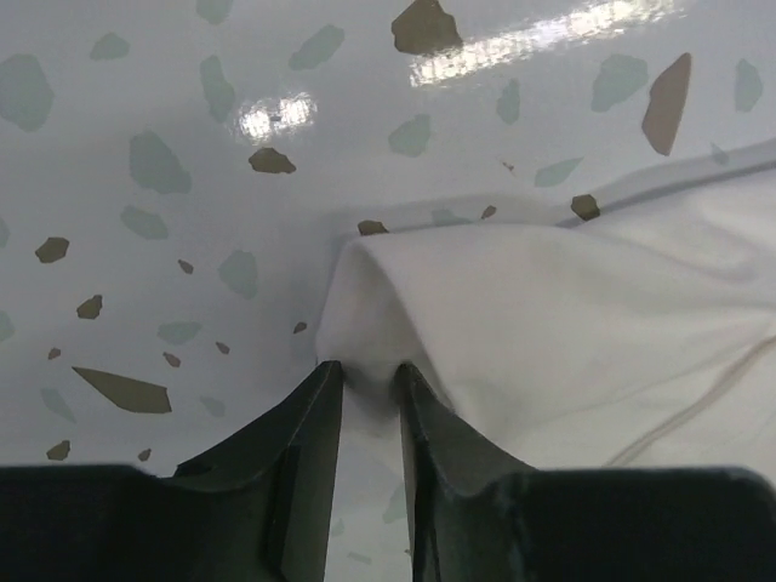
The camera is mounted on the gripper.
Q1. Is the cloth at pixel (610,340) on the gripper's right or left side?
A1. right

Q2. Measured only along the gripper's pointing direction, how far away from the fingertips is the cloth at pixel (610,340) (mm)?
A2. About 11 mm.

